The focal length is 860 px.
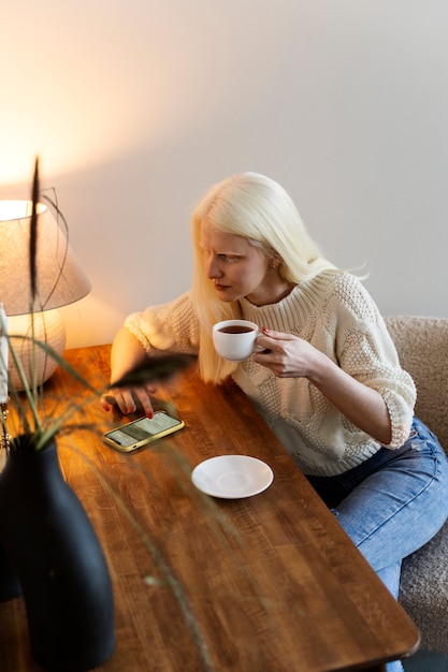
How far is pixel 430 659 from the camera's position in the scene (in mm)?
2111

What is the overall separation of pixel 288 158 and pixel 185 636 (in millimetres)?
1453

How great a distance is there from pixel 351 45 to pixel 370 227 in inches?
19.3

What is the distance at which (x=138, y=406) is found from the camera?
1858 mm

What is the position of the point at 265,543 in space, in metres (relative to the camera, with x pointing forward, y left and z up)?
(1.35, -0.07, -0.33)

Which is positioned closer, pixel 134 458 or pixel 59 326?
pixel 134 458

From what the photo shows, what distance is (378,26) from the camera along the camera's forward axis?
2.24 m

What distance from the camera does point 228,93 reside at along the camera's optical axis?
2.19 m

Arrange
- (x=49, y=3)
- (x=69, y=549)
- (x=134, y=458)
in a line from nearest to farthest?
(x=69, y=549), (x=134, y=458), (x=49, y=3)

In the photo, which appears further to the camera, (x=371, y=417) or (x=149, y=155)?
(x=149, y=155)

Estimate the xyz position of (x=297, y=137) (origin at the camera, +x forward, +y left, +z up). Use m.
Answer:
(2.28, -0.19, 0.53)

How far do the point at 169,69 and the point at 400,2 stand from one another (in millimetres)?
643

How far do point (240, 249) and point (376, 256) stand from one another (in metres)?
0.78

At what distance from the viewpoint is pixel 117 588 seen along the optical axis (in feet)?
4.14

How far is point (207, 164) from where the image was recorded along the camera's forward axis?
2.24 metres

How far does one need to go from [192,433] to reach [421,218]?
1080mm

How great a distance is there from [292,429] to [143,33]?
102 cm

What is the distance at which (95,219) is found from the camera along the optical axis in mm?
2197

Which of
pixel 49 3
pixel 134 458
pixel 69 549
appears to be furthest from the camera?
pixel 49 3

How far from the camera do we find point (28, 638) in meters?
1.17

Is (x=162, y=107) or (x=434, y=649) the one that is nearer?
(x=434, y=649)

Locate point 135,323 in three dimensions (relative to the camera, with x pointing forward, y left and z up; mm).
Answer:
(2070, 213, 30)

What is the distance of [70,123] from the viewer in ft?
6.91
